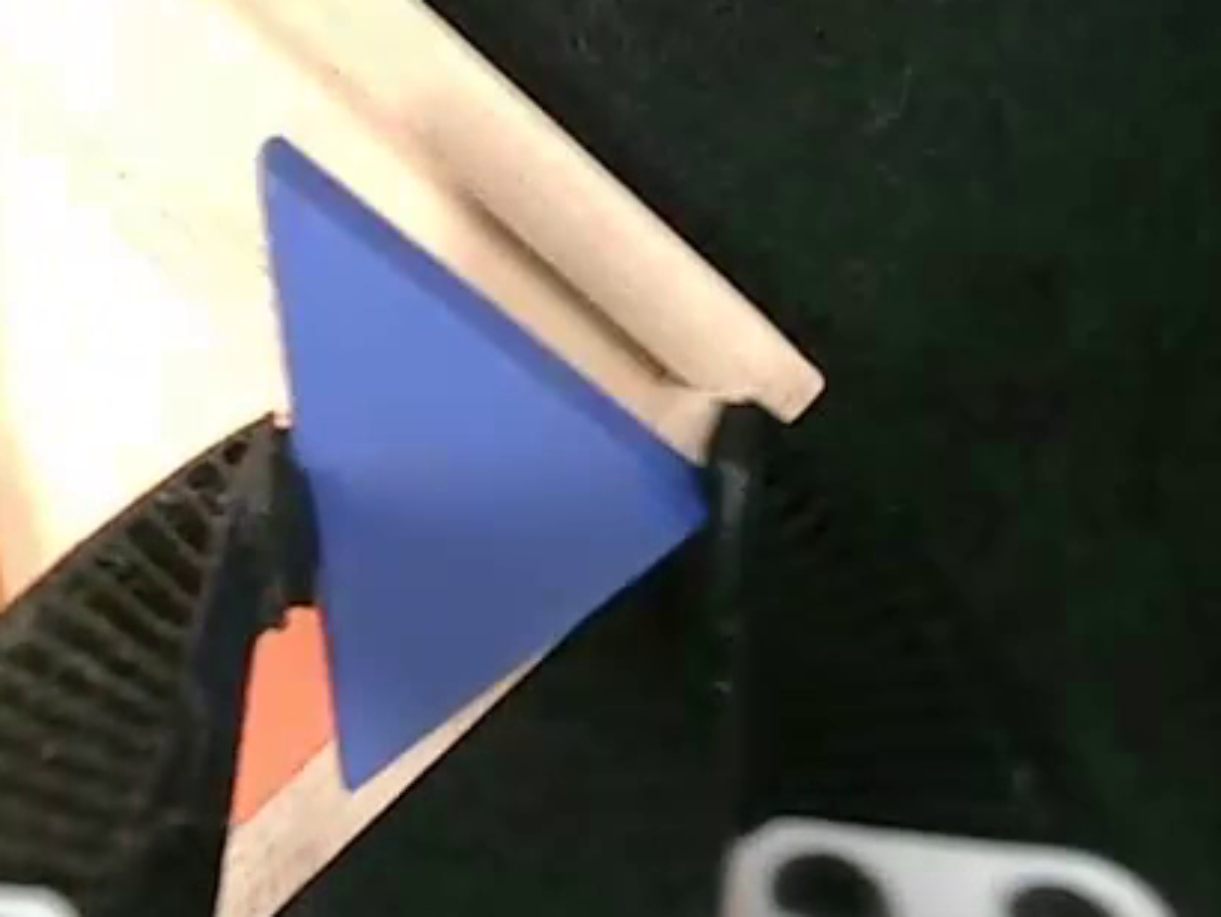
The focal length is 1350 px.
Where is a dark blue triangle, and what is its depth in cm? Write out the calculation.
Position in the image: (489, 492)
Endpoints: (301, 464), (625, 415)
Size in pixels = √((625 - 301)² + (464 - 415)²) = 328 px
Real size ≈ 3.0 cm
Distance = focal length × real size / size in pixels = 1350 × 3.0 / 328 = 12.3 cm
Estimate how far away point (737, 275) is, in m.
0.137
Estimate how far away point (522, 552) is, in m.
0.123
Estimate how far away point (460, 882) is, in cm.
15.7
